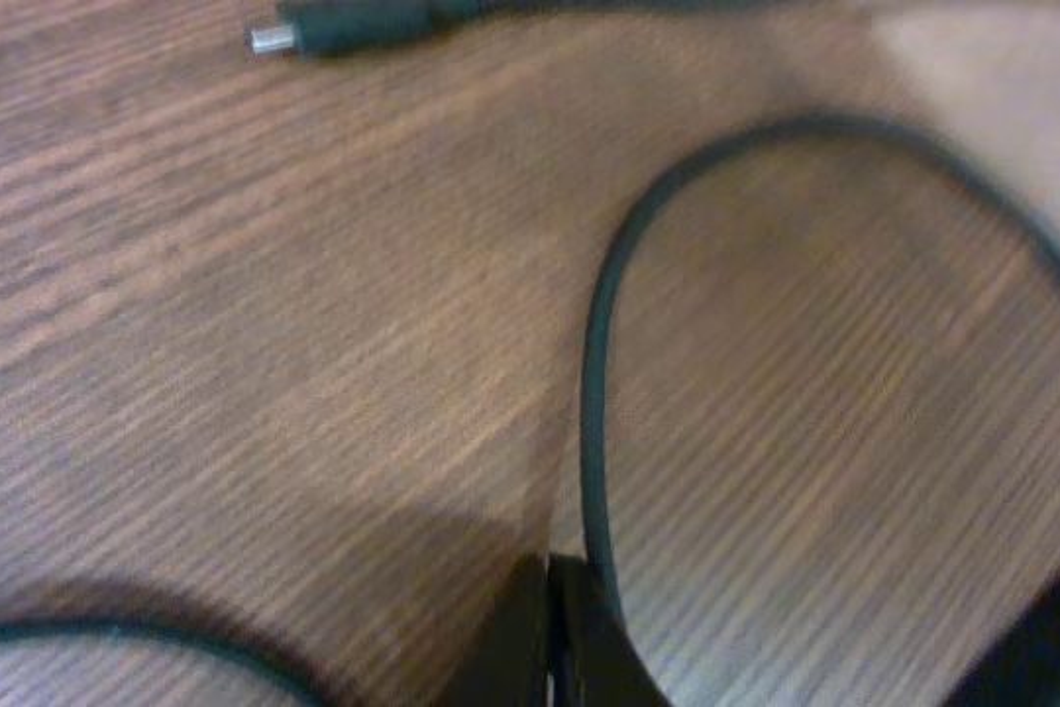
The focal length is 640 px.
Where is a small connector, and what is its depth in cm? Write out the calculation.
Location: (328, 28)
Edge pixels: (251, 30), (453, 26)
Size in the image = √((453 - 251)² + (30 - 26)²) = 202 px
True size ≈ 3.5 cm
Depth = focal length × true size / size in the image = 640 × 3.5 / 202 = 11.1 cm
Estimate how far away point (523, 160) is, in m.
0.12
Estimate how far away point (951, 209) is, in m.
0.15
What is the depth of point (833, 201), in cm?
14.0
